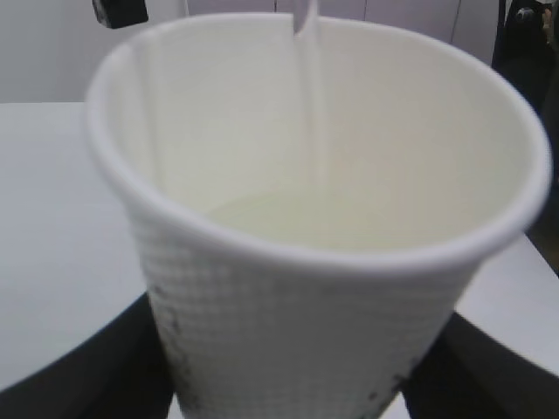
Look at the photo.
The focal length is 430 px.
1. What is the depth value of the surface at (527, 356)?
roughly 0.277 m
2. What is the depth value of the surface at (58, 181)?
roughly 0.442 m
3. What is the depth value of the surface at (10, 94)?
roughly 0.691 m
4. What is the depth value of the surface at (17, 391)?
roughly 0.068 m
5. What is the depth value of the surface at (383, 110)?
roughly 0.114 m
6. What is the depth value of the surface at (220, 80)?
roughly 0.109 m
